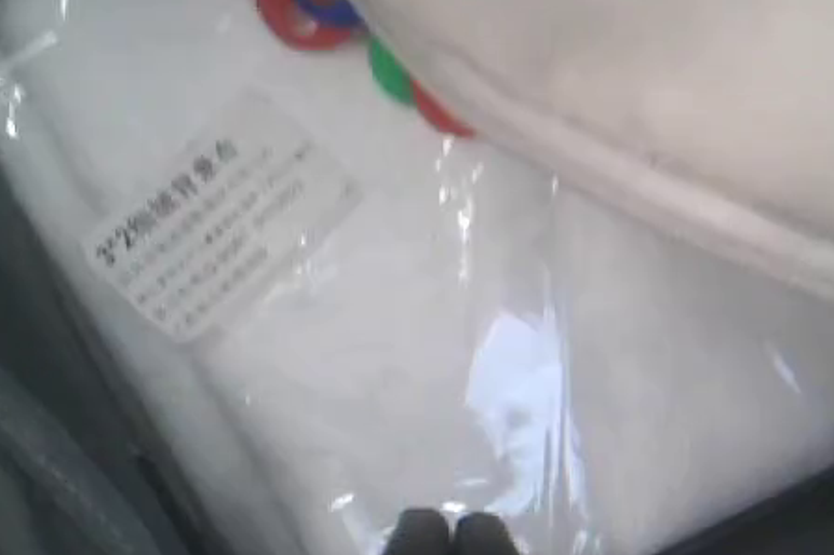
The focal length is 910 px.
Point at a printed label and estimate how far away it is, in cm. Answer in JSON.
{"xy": [222, 213], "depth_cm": 19.2}
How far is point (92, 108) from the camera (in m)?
0.191
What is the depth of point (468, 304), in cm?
19.3
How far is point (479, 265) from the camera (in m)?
0.192
